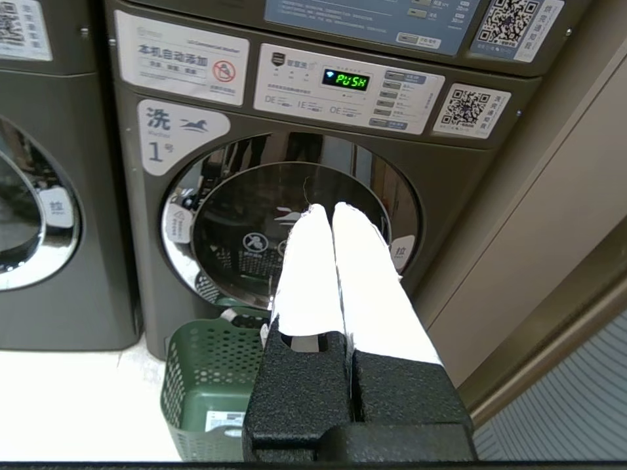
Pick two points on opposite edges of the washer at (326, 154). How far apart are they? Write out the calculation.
Physical size: about 68.8 cm
Edge pixels: (126, 178), (508, 133)
Size in the image = sqrt((508 - 126)^2 + (178 - 133)^2) = 385 px
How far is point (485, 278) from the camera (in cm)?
97.6
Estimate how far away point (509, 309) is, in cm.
106.3
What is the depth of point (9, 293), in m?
1.014
